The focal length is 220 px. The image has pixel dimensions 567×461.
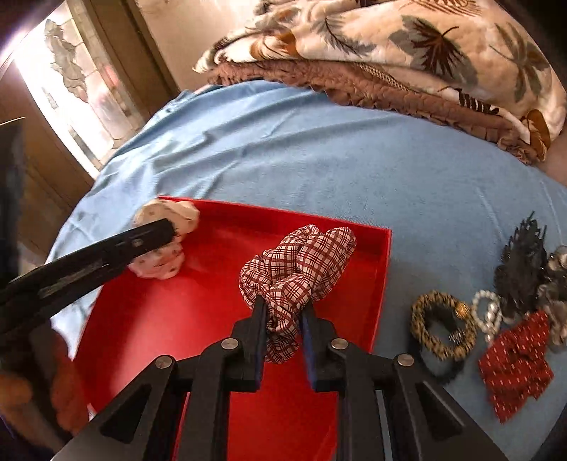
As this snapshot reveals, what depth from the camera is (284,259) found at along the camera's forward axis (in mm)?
125

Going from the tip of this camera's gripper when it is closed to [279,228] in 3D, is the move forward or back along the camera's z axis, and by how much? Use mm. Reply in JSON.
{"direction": "forward", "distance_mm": 55}

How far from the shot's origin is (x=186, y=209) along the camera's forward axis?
165mm

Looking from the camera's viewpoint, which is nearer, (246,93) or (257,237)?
(257,237)

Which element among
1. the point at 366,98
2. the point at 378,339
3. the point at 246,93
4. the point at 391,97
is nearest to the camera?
the point at 378,339

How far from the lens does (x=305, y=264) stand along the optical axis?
121 mm

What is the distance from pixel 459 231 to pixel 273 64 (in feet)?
1.54

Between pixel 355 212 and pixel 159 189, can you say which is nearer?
pixel 355 212

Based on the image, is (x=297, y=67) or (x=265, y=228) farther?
(x=297, y=67)

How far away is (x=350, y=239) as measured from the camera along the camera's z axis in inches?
5.16

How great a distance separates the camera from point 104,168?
16.17 inches

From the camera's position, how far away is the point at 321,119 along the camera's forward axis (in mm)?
294

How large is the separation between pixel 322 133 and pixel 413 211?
166 mm

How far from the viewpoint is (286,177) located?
23.4 centimetres

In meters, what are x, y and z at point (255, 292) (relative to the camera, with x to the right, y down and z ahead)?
(-0.014, 0.028, 0.124)

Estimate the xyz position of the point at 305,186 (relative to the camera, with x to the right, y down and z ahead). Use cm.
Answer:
(2.7, -6.1, 22.2)

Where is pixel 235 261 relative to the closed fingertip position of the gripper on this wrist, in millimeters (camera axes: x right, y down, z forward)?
(-39, -22, 54)

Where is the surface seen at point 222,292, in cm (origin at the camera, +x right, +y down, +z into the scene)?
(-4.7, 3.9, 17.0)

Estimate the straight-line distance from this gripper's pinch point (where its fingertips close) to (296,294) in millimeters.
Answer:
24

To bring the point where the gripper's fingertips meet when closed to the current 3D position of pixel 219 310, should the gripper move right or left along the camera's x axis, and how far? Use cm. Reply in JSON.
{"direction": "left", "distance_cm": 4.9}

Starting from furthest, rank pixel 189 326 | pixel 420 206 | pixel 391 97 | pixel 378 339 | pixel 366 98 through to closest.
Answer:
1. pixel 366 98
2. pixel 391 97
3. pixel 420 206
4. pixel 189 326
5. pixel 378 339

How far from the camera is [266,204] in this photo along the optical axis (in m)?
0.22

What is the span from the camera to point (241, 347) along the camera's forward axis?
0.239ft

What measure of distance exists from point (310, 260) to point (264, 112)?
323 millimetres

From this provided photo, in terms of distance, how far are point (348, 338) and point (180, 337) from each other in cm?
13.1

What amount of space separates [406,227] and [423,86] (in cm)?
27.1

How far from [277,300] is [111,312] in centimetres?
19.5
